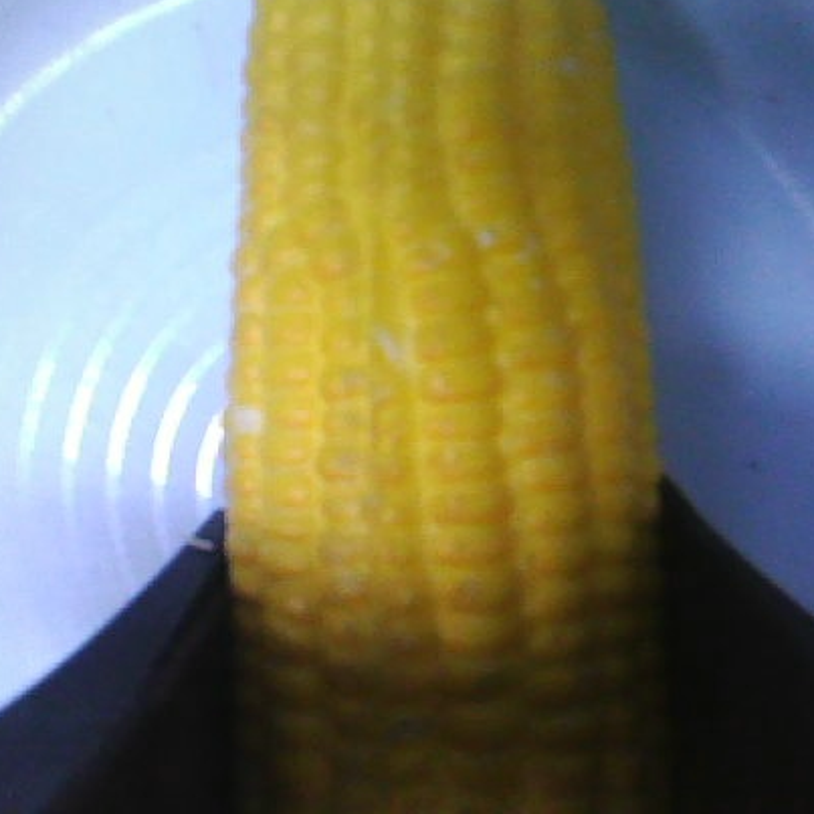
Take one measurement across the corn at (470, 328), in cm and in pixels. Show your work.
Physical size ≈ 4.1 cm
Edge pixels: (234, 334), (646, 325)
Apparent size = √((646 − 234)² + (334 − 325)²) = 412 px
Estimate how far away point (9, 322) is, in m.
0.15
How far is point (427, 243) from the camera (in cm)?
9.1
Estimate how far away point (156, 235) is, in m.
0.15
